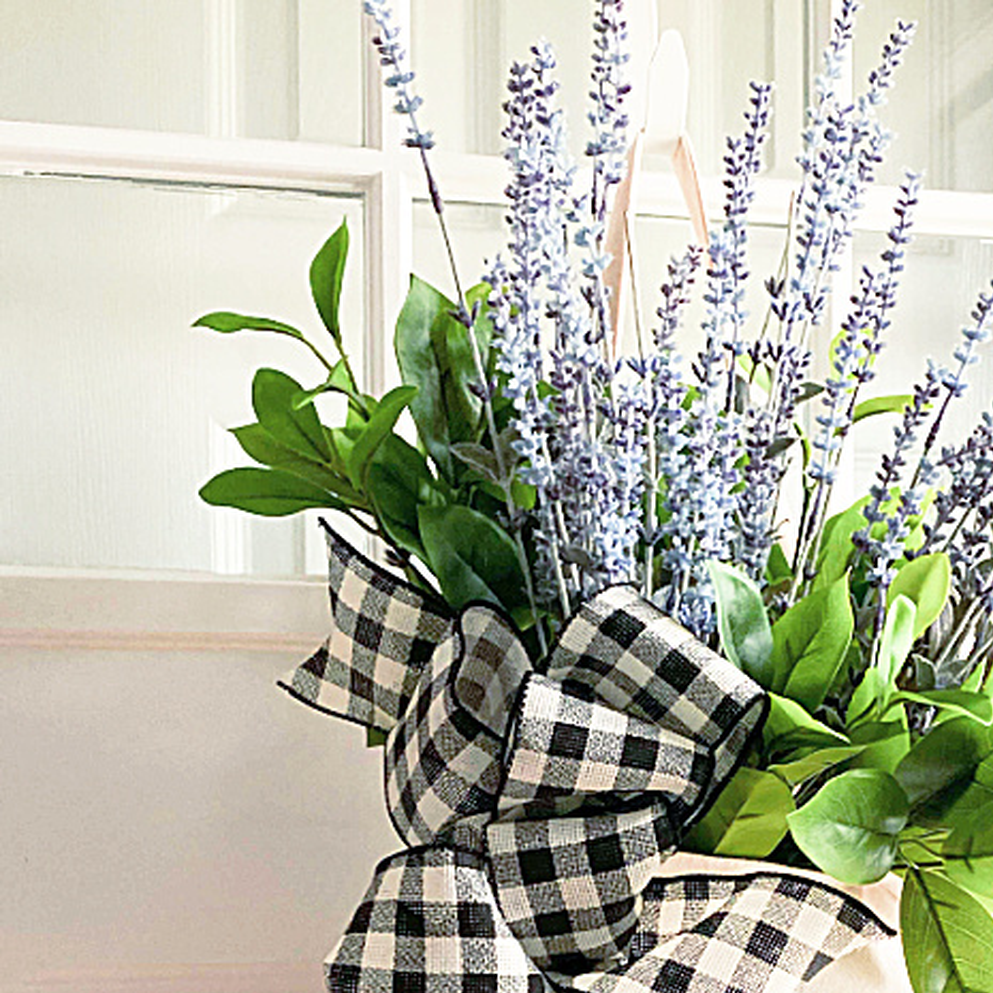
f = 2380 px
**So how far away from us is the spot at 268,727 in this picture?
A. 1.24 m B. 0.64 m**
A

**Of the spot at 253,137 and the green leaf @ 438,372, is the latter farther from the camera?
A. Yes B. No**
B

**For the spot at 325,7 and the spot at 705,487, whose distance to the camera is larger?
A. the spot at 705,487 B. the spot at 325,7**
B

